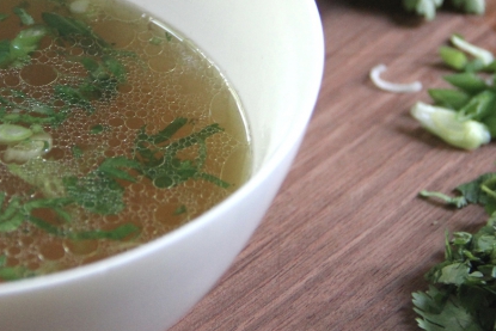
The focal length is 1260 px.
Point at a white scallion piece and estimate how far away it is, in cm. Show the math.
Position in the image: (451, 126)
Edges: (411, 109), (488, 142)
Size in the image = √((488 − 411)² + (142 − 109)²) = 84 px
Actual size ≈ 1.7 cm
Distance = focal length × actual size / size in the image = 1260 × 1.7 / 84 = 25.5 cm
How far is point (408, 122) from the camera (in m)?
0.262
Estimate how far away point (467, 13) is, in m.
0.295
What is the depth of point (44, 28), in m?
0.249
